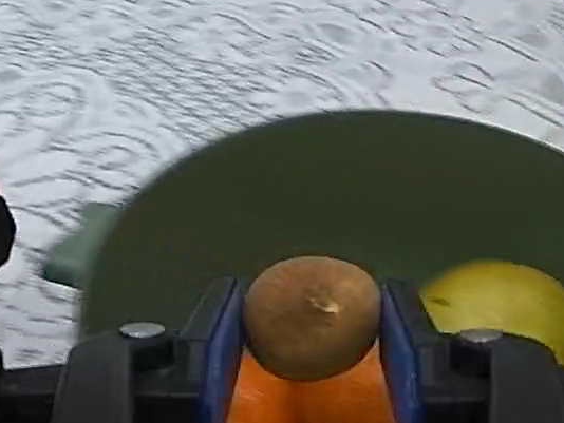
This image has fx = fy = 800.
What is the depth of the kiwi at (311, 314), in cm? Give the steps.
Physical size ≈ 2.2 cm
Edges: (311, 256), (311, 380)
Size in the image = 380 - 256 = 124 px
Distance = focal length × physical size / size in the image = 800 × 2.2 / 124 = 14.2 cm
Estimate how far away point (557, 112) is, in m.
0.46
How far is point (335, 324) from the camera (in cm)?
13.1
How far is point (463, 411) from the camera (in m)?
0.10
